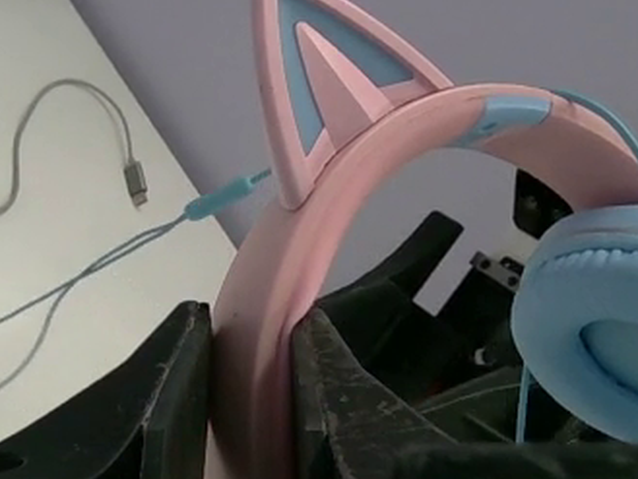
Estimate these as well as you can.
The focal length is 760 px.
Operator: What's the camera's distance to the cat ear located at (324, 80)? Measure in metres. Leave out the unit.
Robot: 0.156
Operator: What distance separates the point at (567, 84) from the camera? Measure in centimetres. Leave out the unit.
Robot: 75.9
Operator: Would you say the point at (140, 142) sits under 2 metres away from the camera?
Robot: Yes.
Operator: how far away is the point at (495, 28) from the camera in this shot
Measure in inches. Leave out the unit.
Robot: 29.9
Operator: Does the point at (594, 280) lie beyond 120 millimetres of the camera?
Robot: Yes.
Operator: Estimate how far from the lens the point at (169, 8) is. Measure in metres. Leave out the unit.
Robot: 0.845
